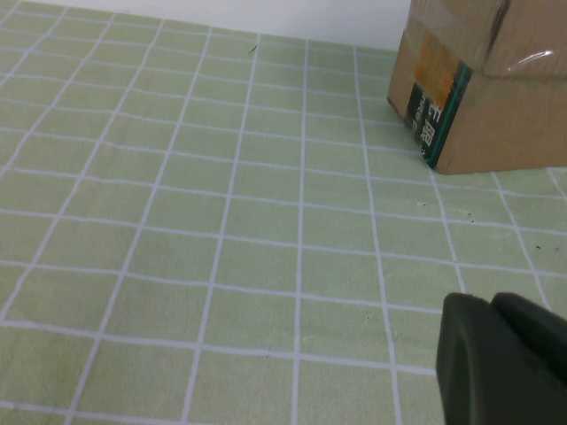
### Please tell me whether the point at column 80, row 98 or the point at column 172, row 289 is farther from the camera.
the point at column 80, row 98

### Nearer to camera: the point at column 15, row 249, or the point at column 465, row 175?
the point at column 15, row 249

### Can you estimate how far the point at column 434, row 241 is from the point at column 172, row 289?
16.6 centimetres

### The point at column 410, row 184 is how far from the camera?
38.5 centimetres

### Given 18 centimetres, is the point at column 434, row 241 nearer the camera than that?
no

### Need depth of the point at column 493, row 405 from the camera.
6.7 centimetres

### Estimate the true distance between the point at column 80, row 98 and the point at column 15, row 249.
16.9 centimetres

